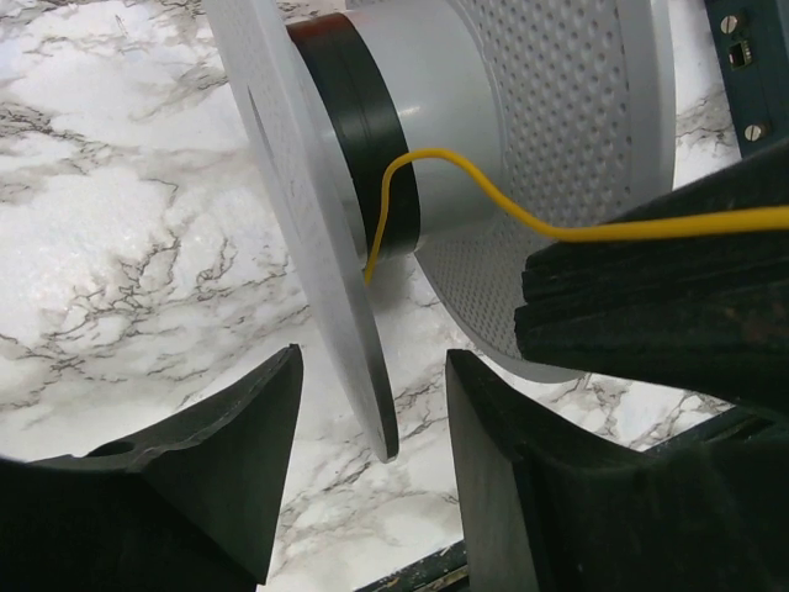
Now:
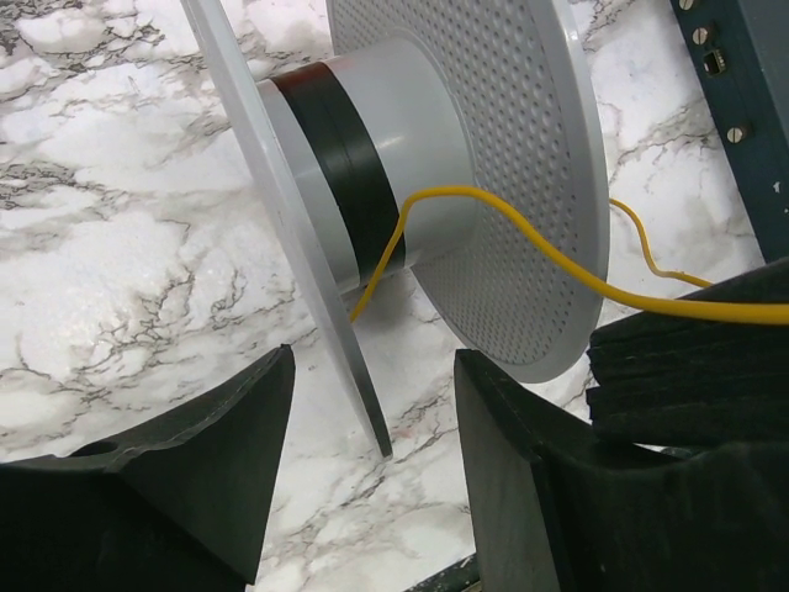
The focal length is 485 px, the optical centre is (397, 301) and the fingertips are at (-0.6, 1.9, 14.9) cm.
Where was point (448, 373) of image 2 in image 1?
[441, 361]
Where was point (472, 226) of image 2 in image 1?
[490, 213]
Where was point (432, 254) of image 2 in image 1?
[440, 239]
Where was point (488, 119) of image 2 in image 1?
[529, 92]
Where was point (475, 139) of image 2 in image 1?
[509, 115]
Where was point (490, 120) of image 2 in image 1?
[531, 94]
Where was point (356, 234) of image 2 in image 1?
[368, 209]
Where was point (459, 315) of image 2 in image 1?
[461, 301]
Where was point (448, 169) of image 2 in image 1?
[474, 145]
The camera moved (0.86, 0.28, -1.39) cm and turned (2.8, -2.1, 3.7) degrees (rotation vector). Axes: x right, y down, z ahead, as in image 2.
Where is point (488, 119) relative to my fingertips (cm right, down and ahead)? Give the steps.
Match in image 1: (529, 92)
Lens distortion: small
With the camera's turn undone = (529, 92) rotated by (-2.8, 2.1, -3.7) degrees = (532, 109)
Disparity in x = 532 - 488 = 44 px
Pixels from centre = 532 - 397 = 135 px
Depth = (focal length * move right - pixels from centre * move ahead) / disparity = (485 * 0.86 - 135 * (-1.39)) / 44 = (417.1 - (-187.65)) / 44 = 604.75 / 44 = 13.7 cm
Right of the camera = (x - centre x) * depth / focal length = (488 - 397) * 13.7 / 485 = 2.6 cm
Down from the camera = (y - centre y) * depth / focal length = (119 - 301) * 13.7 / 485 = -5.1 cm
From the fingertips = (right, down, depth) - fingertips = (2.6, -5.1, 13.7) - (-0.6, 1.9, 14.9) = (3.2, -7.0, -1.2) cm
If I closed now, would that point be between the fingertips? no
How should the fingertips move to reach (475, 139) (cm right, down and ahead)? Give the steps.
Match in image 1: (509, 115)
Lens distortion: small
With the camera's turn undone = (509, 115) rotated by (-2.8, 2.1, -3.7) degrees = (514, 133)
Disparity in x = 514 - 475 = 39 px
Pixels from centre = 514 - 397 = 117 px
Depth = (focal length * move right - pixels from centre * move ahead) / disparity = (485 * 0.86 - 117 * (-1.39)) / 39 = (417.1 - (-162.63)) / 39 = 579.73 / 39 = 14.9 cm
Right of the camera = (x - centre x) * depth / focal length = (475 - 397) * 14.9 / 485 = 2.4 cm
Down from the camera = (y - centre y) * depth / focal length = (139 - 301) * 14.9 / 485 = -5.0 cm
From the fingertips = (right, down, depth) - fingertips = (2.4, -5.0, 14.9) - (-0.6, 1.9, 14.9) = (3.0, -6.9, 0.0) cm
If I closed now, would that point be between the fingertips? no
